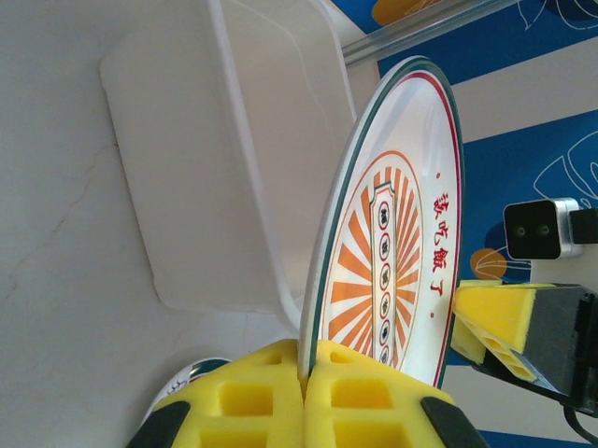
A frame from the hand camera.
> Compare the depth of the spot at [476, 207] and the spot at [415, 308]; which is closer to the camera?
spot at [415, 308]
